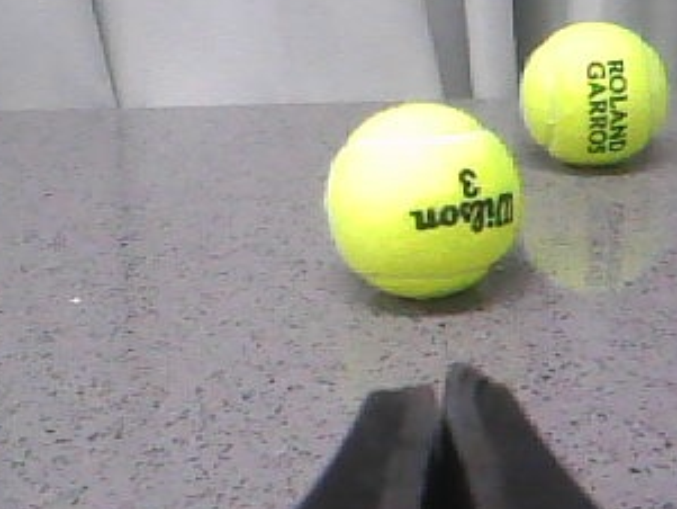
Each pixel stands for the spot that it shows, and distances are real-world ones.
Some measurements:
> Next, the distance between the point at (401,329) and the point at (360,350). A rough figure will do.
2 cm
> What's the camera depth reading for the point at (493,316)? A rough figure will do.
38 cm
> Compare the point at (601,152) with the point at (360,350): which one is closer to the camera?
The point at (360,350)
